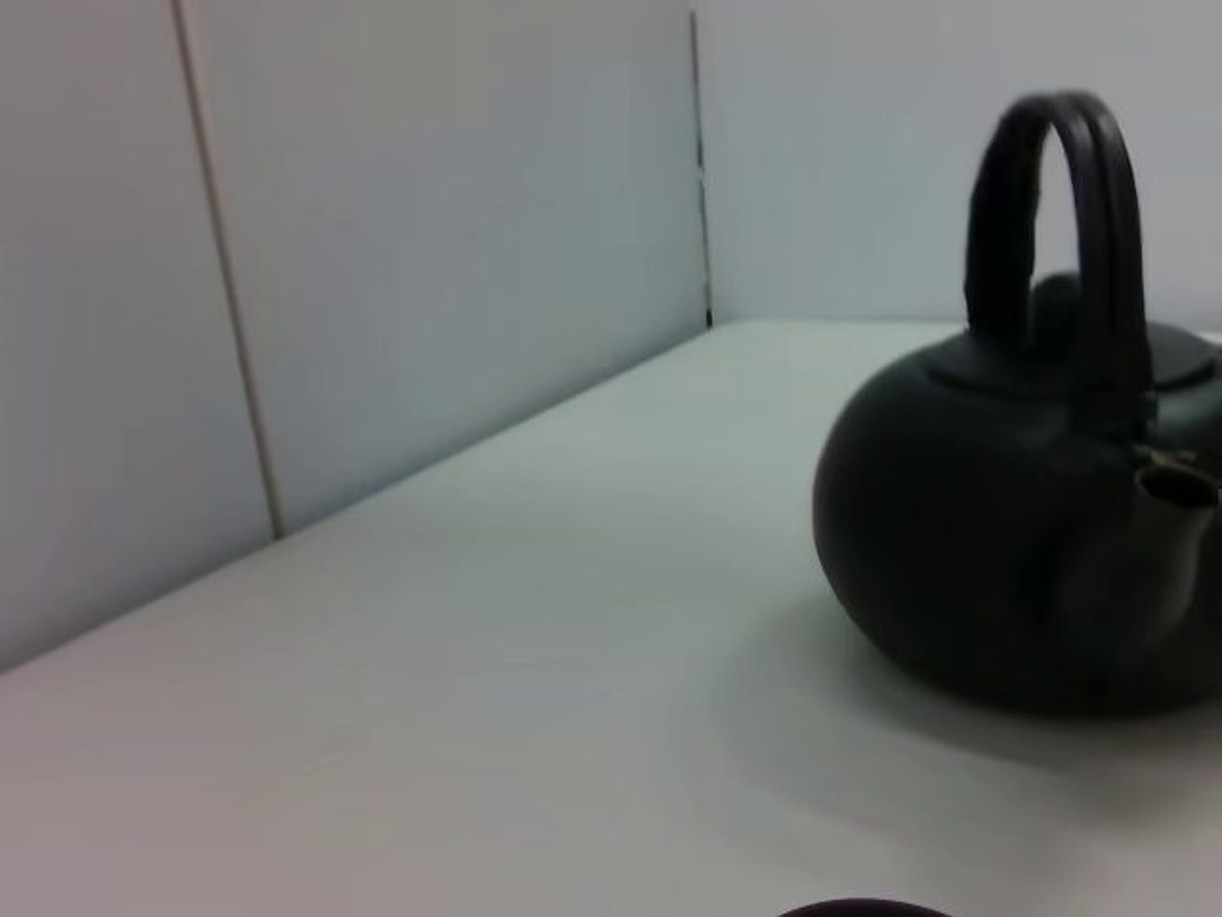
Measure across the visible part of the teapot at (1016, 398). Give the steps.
Actual span ≈ 15.7 cm
Edges: (1016, 104), (1016, 709)
Span in pixels = 709 − 104 = 605 px
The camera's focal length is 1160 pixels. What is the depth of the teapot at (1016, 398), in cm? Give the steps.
Distance = focal length × actual span ÷ span in pixels = 1160 × 15.7 ÷ 605 = 30.1 cm
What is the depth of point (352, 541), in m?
0.480
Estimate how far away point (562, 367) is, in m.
0.654
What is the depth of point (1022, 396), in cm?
28.6
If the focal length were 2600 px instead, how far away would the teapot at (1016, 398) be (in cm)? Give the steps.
Distance = focal length × actual span ÷ span in pixels = 2600 × 15.7 ÷ 605 = 67.5 cm
